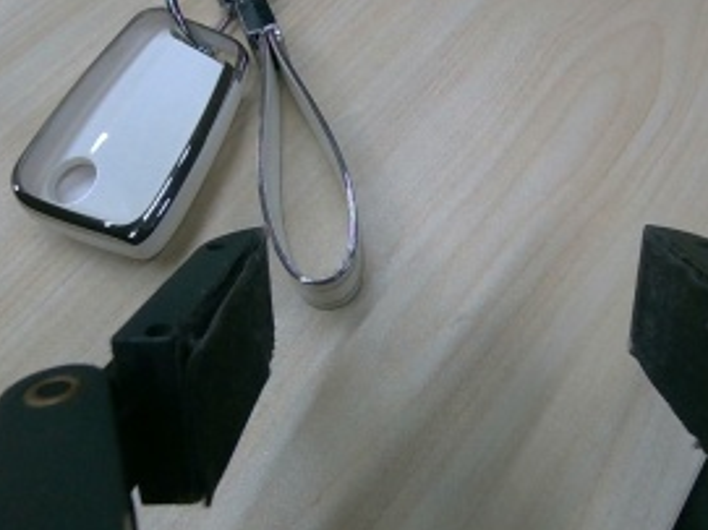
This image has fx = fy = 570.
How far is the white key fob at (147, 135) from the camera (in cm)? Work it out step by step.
True span ≈ 4.1 cm
Opposite edges: (69, 94), (207, 167)
Apparent span = √((207 - 69)² + (167 - 94)²) = 156 px
Distance from the camera = focal length · true span / apparent span = 570 · 4.1 / 156 = 15.0 cm
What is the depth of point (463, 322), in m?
0.13
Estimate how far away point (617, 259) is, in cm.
13.7
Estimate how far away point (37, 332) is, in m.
0.13
